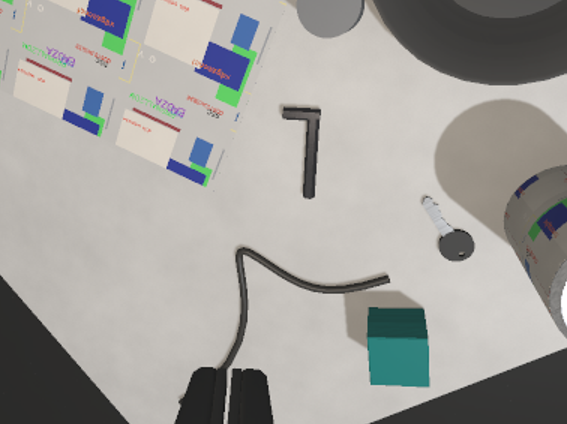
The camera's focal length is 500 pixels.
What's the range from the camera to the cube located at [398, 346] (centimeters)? 36.0 cm
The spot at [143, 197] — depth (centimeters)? 40.0 cm
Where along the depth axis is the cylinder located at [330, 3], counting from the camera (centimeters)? 27.2 cm
